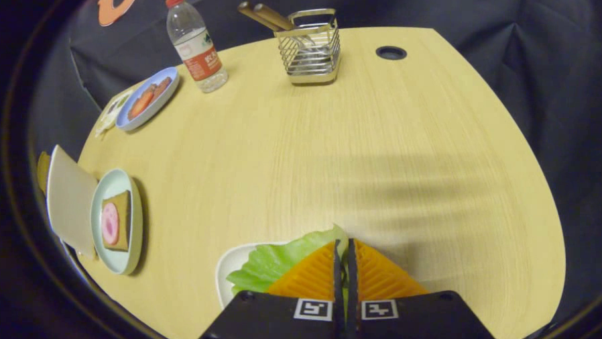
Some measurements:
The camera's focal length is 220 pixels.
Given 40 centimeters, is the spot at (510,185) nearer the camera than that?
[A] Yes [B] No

A

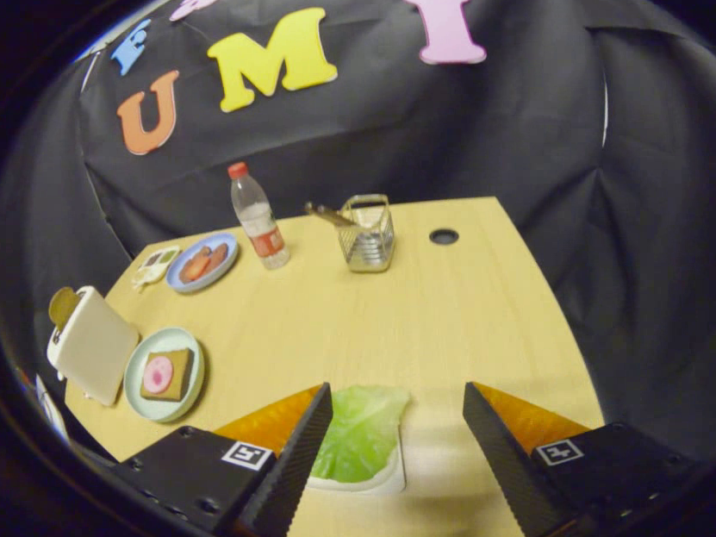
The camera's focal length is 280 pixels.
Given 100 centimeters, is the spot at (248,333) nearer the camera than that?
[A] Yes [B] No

A

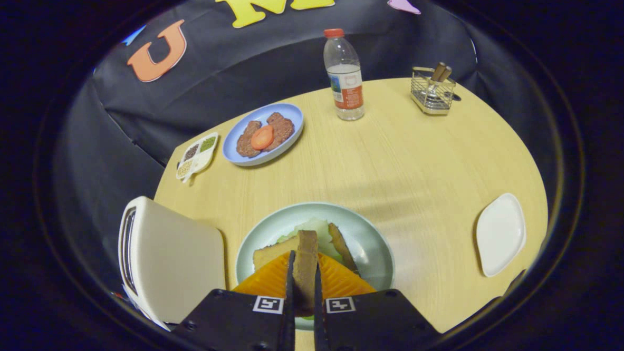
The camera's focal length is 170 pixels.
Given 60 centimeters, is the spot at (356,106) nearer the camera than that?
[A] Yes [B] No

A

